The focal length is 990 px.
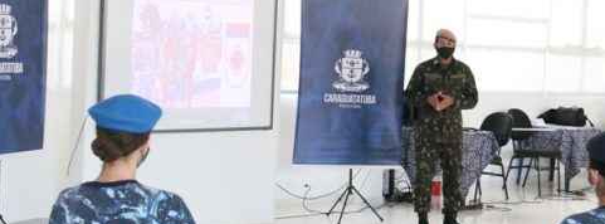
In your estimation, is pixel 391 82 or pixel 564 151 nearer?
pixel 391 82

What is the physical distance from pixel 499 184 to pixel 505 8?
80.1 inches

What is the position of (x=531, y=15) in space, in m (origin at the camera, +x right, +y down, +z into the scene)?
(2.67, -1.12, 11.49)

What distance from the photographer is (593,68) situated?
12358 mm

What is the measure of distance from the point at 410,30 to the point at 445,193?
2893mm

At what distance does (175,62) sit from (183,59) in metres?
0.06

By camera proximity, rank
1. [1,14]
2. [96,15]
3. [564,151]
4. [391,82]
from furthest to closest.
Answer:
[564,151]
[391,82]
[96,15]
[1,14]

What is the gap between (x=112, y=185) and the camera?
2.72 meters

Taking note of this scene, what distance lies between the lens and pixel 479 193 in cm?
916

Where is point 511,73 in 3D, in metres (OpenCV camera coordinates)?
(2.37, -0.44, 11.23)

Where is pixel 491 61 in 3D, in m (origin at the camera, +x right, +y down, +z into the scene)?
(2.10, -0.57, 11.00)

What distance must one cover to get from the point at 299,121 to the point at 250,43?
71 centimetres

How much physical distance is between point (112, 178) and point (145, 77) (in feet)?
13.3

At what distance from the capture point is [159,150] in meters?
6.90

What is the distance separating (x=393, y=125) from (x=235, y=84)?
1331 mm

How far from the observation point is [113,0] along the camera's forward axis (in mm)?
6543

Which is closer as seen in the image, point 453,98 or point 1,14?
point 1,14

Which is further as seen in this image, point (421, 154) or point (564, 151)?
point (564, 151)

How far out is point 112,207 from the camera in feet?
8.80

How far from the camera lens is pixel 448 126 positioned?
7.32 meters

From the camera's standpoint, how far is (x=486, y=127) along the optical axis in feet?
31.2

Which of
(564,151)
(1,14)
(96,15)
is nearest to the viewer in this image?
(1,14)

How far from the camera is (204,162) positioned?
7159 mm
